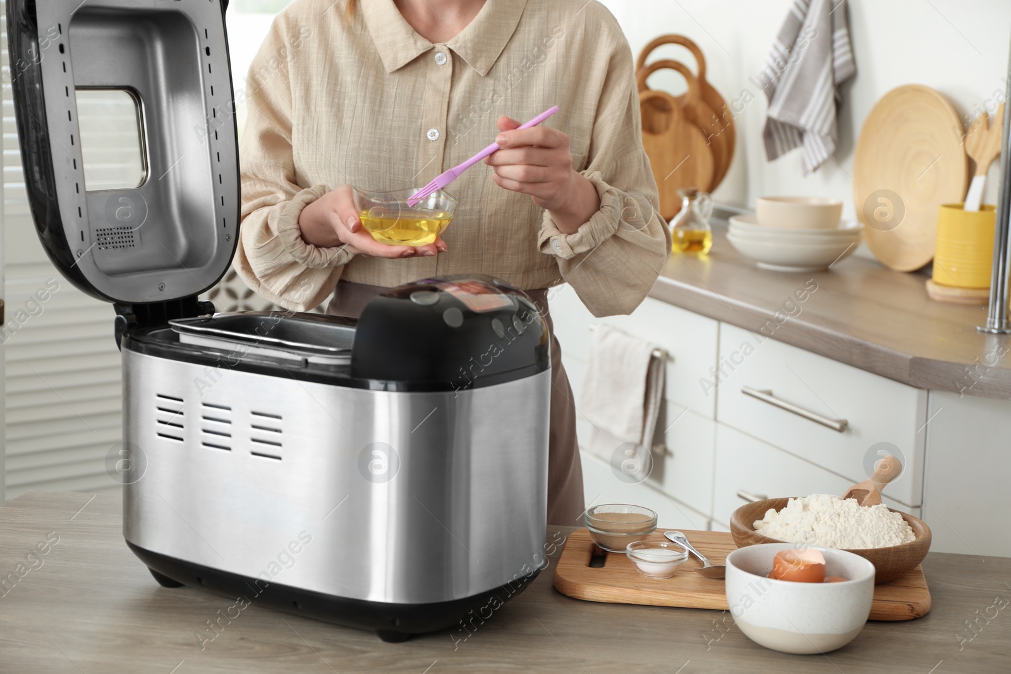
Question: Of the pink silicone brush and the white ceramic bowl at pixel (799, 601), which one is farther from the camera?
Answer: pink silicone brush

Question: How much jaw opening does the white ceramic bowl at pixel (799, 601) require? Report lengths in m. Round it. Digits only.
Answer: 0.1

